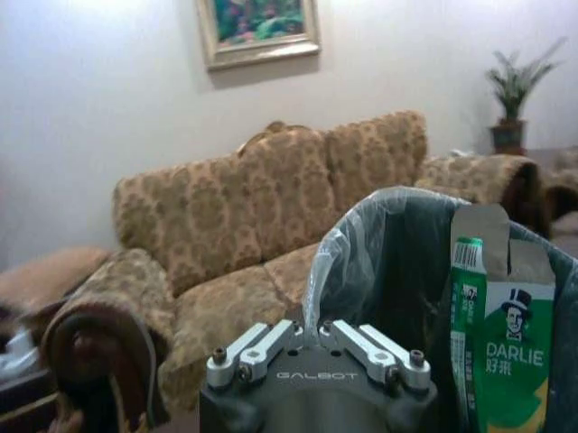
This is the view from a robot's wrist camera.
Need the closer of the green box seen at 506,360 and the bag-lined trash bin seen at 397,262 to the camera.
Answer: The green box
